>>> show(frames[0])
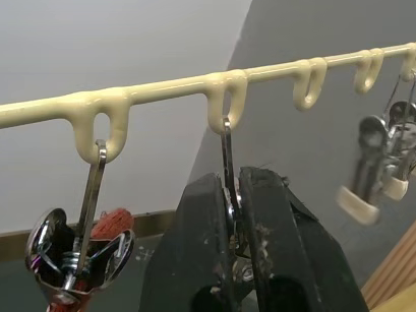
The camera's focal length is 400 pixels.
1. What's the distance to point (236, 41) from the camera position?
42.2 in
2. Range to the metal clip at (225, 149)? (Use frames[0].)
4.4 in
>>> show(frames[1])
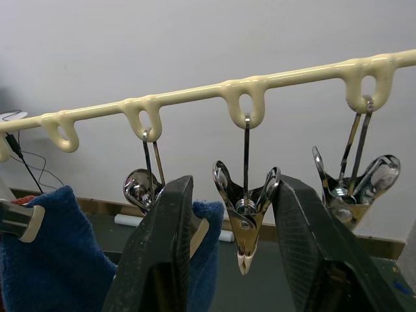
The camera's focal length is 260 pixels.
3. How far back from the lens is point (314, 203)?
3.0 in
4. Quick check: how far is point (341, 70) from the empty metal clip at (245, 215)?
3.1 in
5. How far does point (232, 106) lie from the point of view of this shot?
4.9 in
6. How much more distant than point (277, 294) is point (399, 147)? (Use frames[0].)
4.1 in
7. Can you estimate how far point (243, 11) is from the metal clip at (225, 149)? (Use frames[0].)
38.6 in
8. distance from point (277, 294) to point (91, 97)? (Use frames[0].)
2.2 in
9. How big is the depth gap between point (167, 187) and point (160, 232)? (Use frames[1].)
0.9 in
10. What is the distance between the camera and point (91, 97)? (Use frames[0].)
3.5 in
